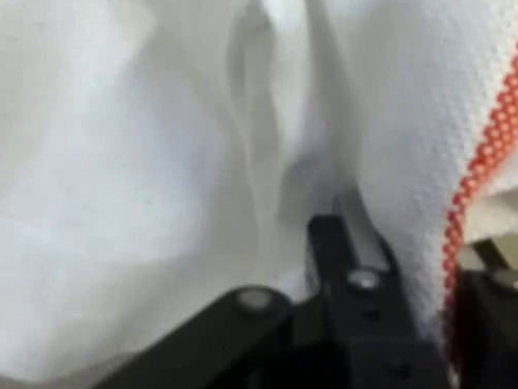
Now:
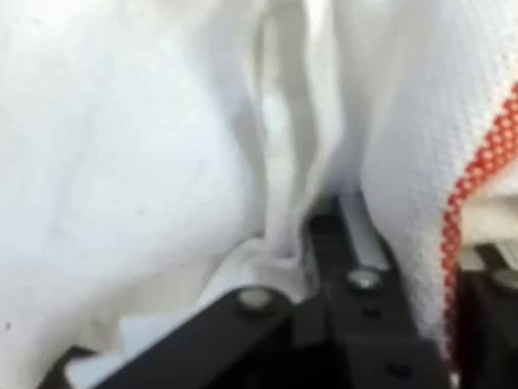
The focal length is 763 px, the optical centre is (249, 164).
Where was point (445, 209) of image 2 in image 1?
moved
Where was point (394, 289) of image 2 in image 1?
on the gripper
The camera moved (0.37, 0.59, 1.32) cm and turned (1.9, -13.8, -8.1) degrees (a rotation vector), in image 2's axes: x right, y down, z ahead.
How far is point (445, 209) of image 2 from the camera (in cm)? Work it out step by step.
Match in image 1: it moved, so can't triangulate
Estimated depth ≈ 12.6 cm
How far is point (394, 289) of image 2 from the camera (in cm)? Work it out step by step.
Match in image 1: it moves with the camera, so can't triangulate
Estimated depth ≈ 12.6 cm
